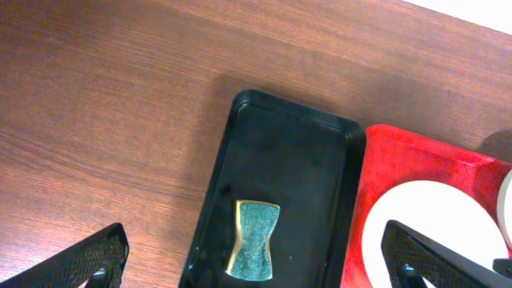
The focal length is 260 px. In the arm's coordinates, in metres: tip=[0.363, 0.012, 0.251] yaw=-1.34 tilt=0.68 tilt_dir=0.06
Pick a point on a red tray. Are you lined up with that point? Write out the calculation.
Red tray: at (406, 157)
Where the gripper would land, going straight down: (229, 209)
Gap right in the picture ≈ 0.266 m
Gap up in the picture ≈ 0.078 m
Picture right, in the arm's axes = (cos(yaw), sin(yaw)) = (cos(-1.34), sin(-1.34)) = (0.229, -0.973)
Picture up, in the arm's axes = (-sin(yaw), cos(yaw)) = (0.973, 0.229)
Move = gap right × picture right + gap up × picture up = 0.266 × (0.229, -0.973) + 0.078 × (0.973, 0.229) = (0.137, -0.241) m
Target = tip + move = (0.363, 0.012) + (0.137, -0.241) = (0.500, -0.229) m
Length of the move = √(0.137² + (-0.241)²) = 0.277 m
Lined up (within 0.02 m)? 0.277 ≥ 0.02, so no
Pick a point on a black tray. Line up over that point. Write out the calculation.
Black tray: at (289, 164)
Where the gripper would land, going straight down: (229, 209)
Gap right in the picture ≈ 0.081 m
Gap up in the picture ≈ 0.062 m
Picture right, in the arm's axes = (cos(yaw), sin(yaw)) = (cos(-1.34), sin(-1.34)) = (0.229, -0.973)
Picture up, in the arm's axes = (-sin(yaw), cos(yaw)) = (0.973, 0.229)
Move = gap right × picture right + gap up × picture up = 0.081 × (0.229, -0.973) + 0.062 × (0.973, 0.229) = (0.079, -0.065) m
Target = tip + move = (0.363, 0.012) + (0.079, -0.065) = (0.442, -0.053) m
Length of the move = √(0.079² + (-0.065)²) = 0.102 m
Lined up to begin with (within 0.02 m)? 0.102 ≥ 0.02, so no
